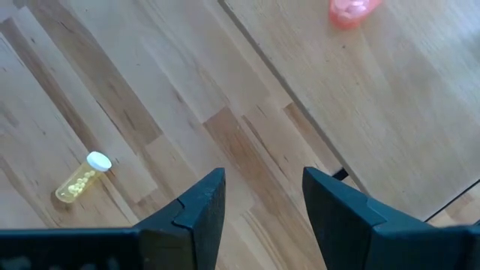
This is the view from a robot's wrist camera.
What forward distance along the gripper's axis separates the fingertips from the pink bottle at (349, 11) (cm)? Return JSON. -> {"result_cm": 6.7}
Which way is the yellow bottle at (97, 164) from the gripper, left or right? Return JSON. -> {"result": "left"}
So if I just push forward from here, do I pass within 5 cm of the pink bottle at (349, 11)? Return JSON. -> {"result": false}
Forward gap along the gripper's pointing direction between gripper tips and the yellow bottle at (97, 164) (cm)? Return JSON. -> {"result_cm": 14.8}
